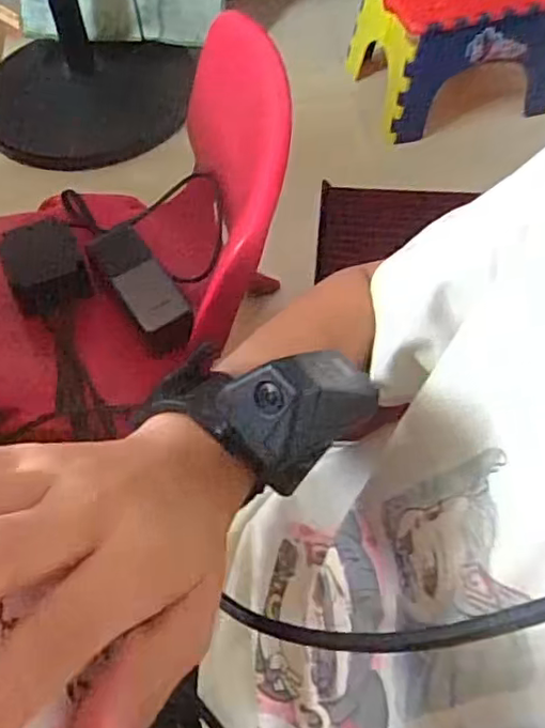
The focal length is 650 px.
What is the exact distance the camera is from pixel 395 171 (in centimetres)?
114.1

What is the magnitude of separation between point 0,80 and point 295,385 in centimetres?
120.4

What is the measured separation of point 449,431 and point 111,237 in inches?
18.49

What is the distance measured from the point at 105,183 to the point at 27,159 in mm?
144

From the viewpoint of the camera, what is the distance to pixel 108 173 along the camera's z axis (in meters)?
1.11

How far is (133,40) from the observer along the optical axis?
1183 mm

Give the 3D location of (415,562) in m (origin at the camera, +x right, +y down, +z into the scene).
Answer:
(0.059, 0.083, 0.287)

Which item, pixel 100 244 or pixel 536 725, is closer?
pixel 536 725

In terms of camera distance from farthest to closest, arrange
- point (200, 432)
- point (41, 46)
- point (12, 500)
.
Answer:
point (41, 46) > point (200, 432) > point (12, 500)

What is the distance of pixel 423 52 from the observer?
1003 mm

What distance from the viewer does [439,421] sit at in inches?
10.83

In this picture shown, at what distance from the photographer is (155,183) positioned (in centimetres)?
111.9

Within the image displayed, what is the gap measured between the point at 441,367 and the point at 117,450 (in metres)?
0.13

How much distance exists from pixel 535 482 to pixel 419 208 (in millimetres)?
573

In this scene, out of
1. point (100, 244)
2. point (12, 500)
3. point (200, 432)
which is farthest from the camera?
point (100, 244)

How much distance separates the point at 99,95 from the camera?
1170 millimetres

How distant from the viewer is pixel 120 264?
63.7cm

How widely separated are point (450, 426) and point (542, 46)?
1.01 meters

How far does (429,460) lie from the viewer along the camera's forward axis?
0.919 ft

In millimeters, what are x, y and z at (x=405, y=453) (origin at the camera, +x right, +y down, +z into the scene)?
(57, 38, 290)

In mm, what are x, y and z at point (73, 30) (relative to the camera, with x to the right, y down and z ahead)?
(-370, -619, 1134)

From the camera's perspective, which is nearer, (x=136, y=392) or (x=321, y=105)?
(x=136, y=392)

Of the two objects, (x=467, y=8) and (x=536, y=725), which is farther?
(x=467, y=8)
